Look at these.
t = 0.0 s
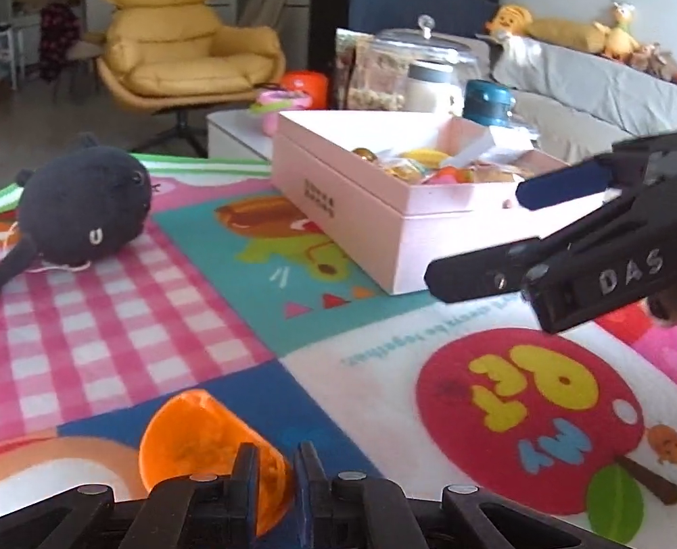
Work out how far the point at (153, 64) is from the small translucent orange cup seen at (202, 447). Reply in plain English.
The Euclidean distance from the point at (153, 64) to the small translucent orange cup seen at (202, 447) measures 1.962 metres.

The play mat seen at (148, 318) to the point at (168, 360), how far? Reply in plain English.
The distance separating the play mat seen at (148, 318) and the point at (168, 360) is roughly 0.038 metres.

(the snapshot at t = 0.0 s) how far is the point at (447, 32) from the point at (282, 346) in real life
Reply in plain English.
The distance from the point at (282, 346) to the point at (447, 32) is 2.574 metres.

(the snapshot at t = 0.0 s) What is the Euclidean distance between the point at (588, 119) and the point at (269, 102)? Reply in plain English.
Taking depth into account, the point at (588, 119) and the point at (269, 102) are 1.307 metres apart.

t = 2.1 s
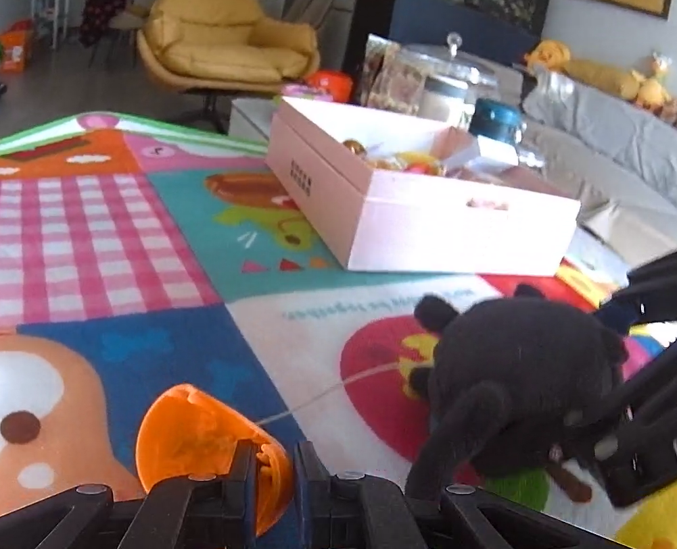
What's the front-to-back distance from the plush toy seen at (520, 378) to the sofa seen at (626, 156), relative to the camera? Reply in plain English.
The sofa seen at (626, 156) is farther from the camera than the plush toy seen at (520, 378) by 1.744 metres.

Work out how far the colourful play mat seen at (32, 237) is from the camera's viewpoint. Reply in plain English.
The depth of the colourful play mat seen at (32, 237) is 0.267 metres.

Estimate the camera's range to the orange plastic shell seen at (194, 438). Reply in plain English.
Relative to the camera, the orange plastic shell seen at (194, 438) sits at a depth of 0.136 metres.

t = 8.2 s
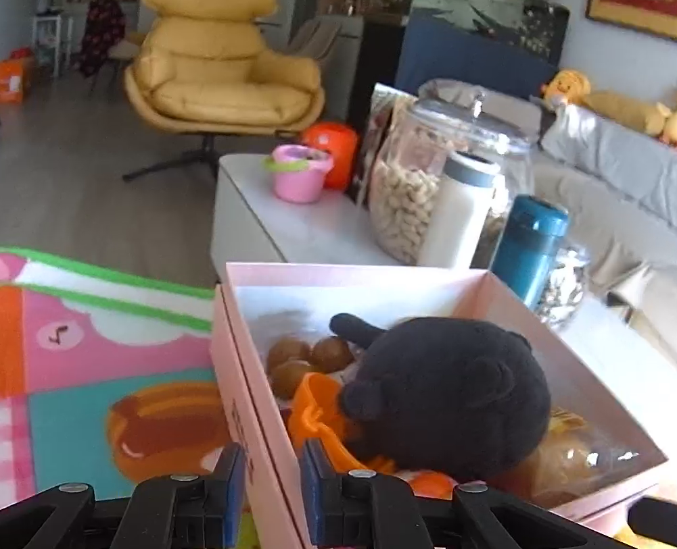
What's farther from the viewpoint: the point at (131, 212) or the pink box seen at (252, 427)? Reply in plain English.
Ranking the point at (131, 212) and the pink box seen at (252, 427) by depth, the farther comes out as the point at (131, 212).

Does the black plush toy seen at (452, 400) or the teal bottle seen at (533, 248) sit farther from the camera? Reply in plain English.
Of the black plush toy seen at (452, 400) and the teal bottle seen at (533, 248), the one with the larger depth is the teal bottle.

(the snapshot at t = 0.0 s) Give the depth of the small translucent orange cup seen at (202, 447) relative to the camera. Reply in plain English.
The z-distance from the camera to the small translucent orange cup seen at (202, 447) is 0.135 metres.

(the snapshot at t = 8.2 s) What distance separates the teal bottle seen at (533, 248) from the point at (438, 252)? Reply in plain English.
A straight line from the teal bottle seen at (533, 248) to the point at (438, 252) would be 0.145 metres long.

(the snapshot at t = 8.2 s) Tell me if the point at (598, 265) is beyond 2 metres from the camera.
No

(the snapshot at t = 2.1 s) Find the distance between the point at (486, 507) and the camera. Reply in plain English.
The point at (486, 507) has a depth from the camera of 0.086 metres.

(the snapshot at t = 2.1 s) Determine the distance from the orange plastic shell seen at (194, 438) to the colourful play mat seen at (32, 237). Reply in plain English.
As the crow flies, the orange plastic shell seen at (194, 438) to the colourful play mat seen at (32, 237) is 0.207 metres.

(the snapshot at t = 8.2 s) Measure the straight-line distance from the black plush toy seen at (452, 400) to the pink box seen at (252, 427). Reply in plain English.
A straight line from the black plush toy seen at (452, 400) to the pink box seen at (252, 427) would be 0.084 metres long.

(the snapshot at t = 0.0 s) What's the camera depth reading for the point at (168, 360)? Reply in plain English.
The point at (168, 360) is at a depth of 0.224 metres.

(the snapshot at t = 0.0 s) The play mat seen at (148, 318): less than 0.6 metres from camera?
Yes

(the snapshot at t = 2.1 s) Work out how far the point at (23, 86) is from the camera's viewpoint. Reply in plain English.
The distance from the camera to the point at (23, 86) is 2.777 metres.

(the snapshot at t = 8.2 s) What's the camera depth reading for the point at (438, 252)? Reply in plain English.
The distance from the camera to the point at (438, 252) is 0.608 metres.

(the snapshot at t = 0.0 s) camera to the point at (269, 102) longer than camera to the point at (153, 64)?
No

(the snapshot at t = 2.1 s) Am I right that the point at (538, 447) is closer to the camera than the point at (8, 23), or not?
Yes

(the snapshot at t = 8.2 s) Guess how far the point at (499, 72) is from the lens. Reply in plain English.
From the look of it, the point at (499, 72) is 2.260 metres from the camera.

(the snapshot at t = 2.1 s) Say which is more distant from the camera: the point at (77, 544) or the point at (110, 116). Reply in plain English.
Of the point at (77, 544) and the point at (110, 116), the more remote from the camera is the point at (110, 116).

